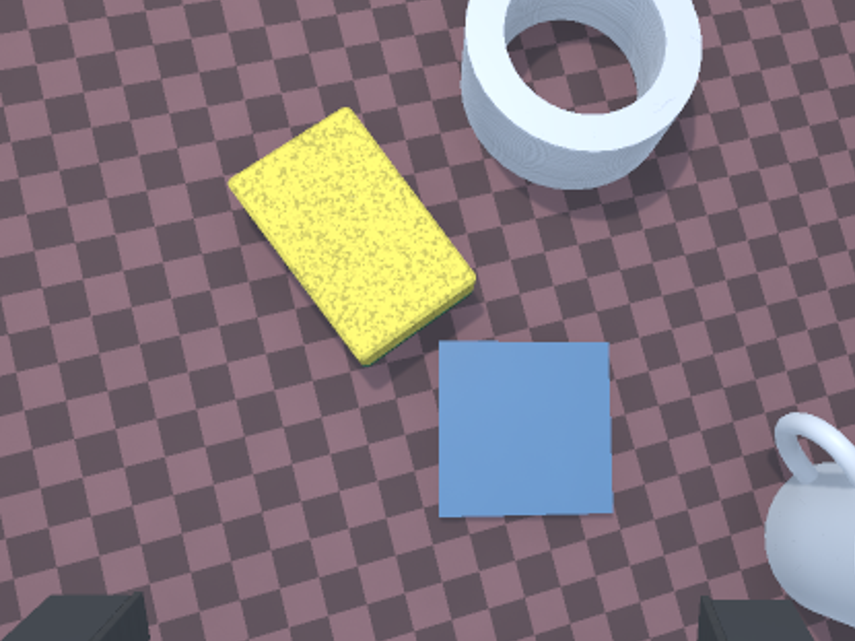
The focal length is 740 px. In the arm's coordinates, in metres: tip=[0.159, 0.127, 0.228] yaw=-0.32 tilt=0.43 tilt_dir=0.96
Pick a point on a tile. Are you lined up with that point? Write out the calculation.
Tile: at (524, 429)
Going straight down, the gripper lands at: (425, 518)
Offset right in the image ≈ 0.046 m
Offset up in the image ≈ 0.043 m
Image right, in the arm's axes = (cos(yaw), sin(yaw)) = (cos(-0.32), sin(-0.32)) = (0.949, -0.315)
Image up, in the arm's axes = (-sin(yaw), cos(yaw)) = (0.315, 0.949)
Move = offset right × image right + offset up × image up = 0.046 × (0.949, -0.315) + 0.043 × (0.315, 0.949) = (0.057, 0.026) m
Target = tip + move = (0.159, 0.127) + (0.057, 0.026) = (0.216, 0.153) m
Length of the move = √(0.057² + 0.026²) = 0.063 m
Lined up (within 0.02 m)? 0.063 ≥ 0.02, so no
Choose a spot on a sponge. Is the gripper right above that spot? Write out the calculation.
Sponge: at (355, 235)
Going straight down, the gripper lands at: (425, 518)
Offset right in the image ≈ -0.035 m
Offset up in the image ≈ 0.127 m
Image right, in the arm's axes = (cos(yaw), sin(yaw)) = (cos(-0.32), sin(-0.32)) = (0.949, -0.315)
Image up, in the arm's axes = (-sin(yaw), cos(yaw)) = (0.315, 0.949)
Move = offset right × image right + offset up × image up = -0.035 × (0.949, -0.315) + 0.127 × (0.315, 0.949) = (0.007, 0.132) m
Target = tip + move = (0.159, 0.127) + (0.007, 0.132) = (0.166, 0.259) m
Length of the move = √(0.007² + 0.132²) = 0.132 m
Lined up (within 0.02 m)? 0.132 ≥ 0.02, so no
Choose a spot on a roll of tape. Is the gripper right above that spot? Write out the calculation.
Roll of tape: at (555, 135)
Going straight down, the gripper lands at: (425, 518)
Offset right in the image ≈ 0.052 m
Offset up in the image ≈ 0.172 m
Image right, in the arm's axes = (cos(yaw), sin(yaw)) = (cos(-0.32), sin(-0.32)) = (0.949, -0.315)
Image up, in the arm's axes = (-sin(yaw), cos(yaw)) = (0.315, 0.949)
Move = offset right × image right + offset up × image up = 0.052 × (0.949, -0.315) + 0.172 × (0.315, 0.949) = (0.104, 0.147) m
Target = tip + move = (0.159, 0.127) + (0.104, 0.147) = (0.263, 0.274) m
Length of the move = √(0.104² + 0.147²) = 0.180 m
Lined up (within 0.02 m)? 0.180 ≥ 0.02, so no
